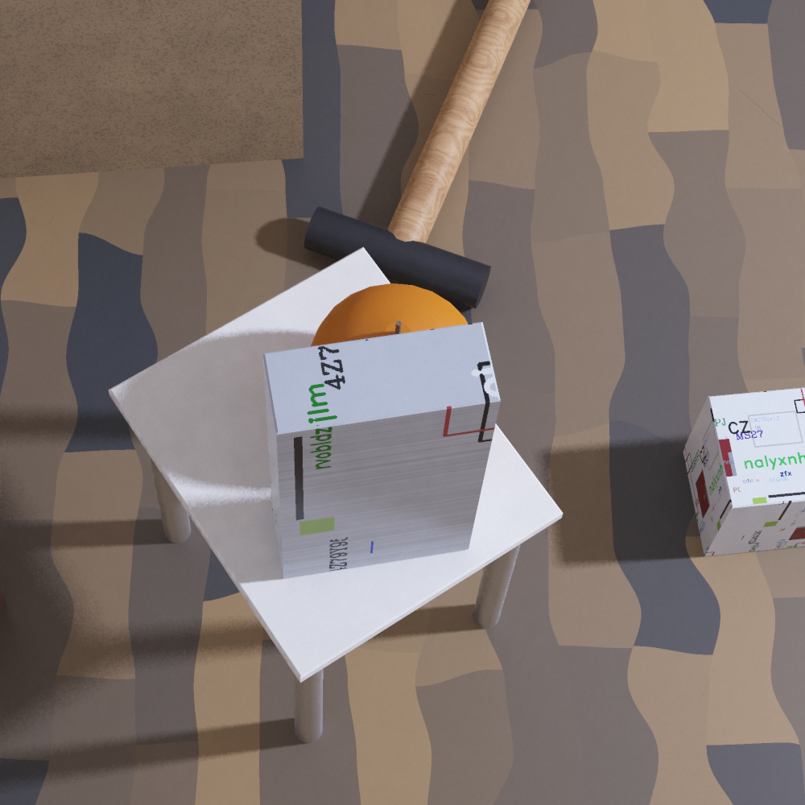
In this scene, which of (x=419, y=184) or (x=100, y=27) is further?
(x=419, y=184)

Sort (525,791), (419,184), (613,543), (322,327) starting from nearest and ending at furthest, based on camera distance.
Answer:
(322,327) < (525,791) < (613,543) < (419,184)

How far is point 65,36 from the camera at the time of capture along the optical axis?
99.7 centimetres

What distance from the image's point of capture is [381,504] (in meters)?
0.770

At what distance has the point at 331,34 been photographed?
3.850ft

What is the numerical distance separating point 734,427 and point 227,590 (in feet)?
0.963

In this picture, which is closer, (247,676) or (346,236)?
(247,676)

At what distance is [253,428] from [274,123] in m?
0.293

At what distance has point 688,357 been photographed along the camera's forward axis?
1.086 metres

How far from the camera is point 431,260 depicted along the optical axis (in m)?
1.076

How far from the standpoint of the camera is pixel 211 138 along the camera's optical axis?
1.102 meters

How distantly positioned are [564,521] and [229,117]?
312mm

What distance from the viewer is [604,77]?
3.833ft

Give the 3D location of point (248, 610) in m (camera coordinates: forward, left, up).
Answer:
(1.007, 0.086, -0.115)

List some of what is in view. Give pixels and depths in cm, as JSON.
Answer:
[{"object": "box", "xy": [378, 446], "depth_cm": 71.3}]

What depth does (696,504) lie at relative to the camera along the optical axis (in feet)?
3.405

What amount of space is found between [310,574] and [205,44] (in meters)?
0.340

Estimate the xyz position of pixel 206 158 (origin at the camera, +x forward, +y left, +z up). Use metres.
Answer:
(1.122, 0.121, 0.151)
